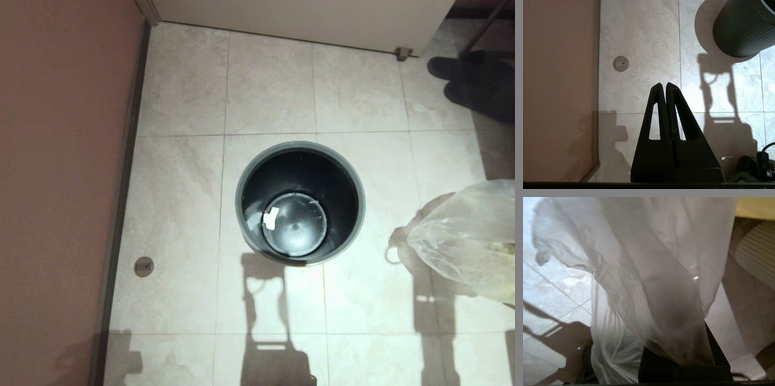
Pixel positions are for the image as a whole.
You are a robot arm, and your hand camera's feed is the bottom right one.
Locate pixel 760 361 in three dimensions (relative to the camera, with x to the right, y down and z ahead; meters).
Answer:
(0.731, 0.459, 1.063)

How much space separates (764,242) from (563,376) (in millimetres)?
953

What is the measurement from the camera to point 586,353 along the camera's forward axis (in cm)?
62.8

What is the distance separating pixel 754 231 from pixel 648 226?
0.378m

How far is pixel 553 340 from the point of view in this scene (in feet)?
2.208

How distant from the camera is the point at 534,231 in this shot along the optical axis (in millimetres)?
432

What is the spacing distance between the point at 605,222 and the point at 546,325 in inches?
22.48

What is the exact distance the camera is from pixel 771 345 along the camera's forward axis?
1.036 m

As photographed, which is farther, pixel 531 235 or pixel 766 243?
pixel 531 235

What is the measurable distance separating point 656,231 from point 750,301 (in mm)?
778

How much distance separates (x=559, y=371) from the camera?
78.7 cm

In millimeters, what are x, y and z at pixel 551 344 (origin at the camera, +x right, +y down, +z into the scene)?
(-376, 204, 680)

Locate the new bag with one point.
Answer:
(653, 262)

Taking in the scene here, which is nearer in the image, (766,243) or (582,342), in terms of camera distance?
(766,243)

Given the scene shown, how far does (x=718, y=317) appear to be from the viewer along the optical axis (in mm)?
797

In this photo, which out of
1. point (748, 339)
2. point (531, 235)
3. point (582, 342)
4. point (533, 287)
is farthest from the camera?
point (748, 339)

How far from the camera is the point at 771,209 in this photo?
0.261 m

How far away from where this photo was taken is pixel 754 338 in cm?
98.2
